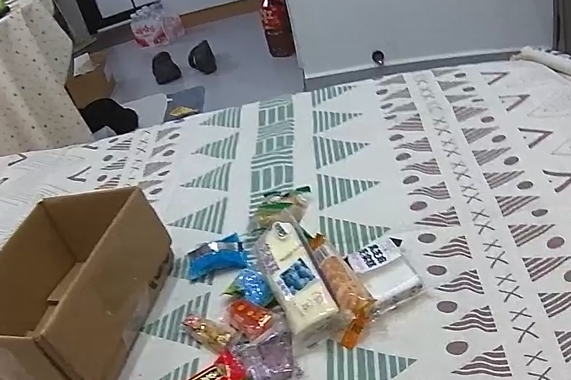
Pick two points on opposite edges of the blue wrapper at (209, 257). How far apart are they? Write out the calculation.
Real size ≈ 6.0 cm
Opposite edges: (188, 263), (244, 249)
Size in the image = sqrt((244 - 188)^2 + (263 - 249)^2) = 58 px
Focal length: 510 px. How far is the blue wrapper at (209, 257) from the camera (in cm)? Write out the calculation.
Depth = focal length * real size / size in the image = 510 * 6.0 / 58 = 52.8 cm
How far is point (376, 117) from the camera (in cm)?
67.7
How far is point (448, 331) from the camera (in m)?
0.404
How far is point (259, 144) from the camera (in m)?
0.698
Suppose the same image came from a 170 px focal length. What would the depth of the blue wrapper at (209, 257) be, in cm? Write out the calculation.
Depth = focal length * real size / size in the image = 170 * 6.0 / 58 = 17.6 cm
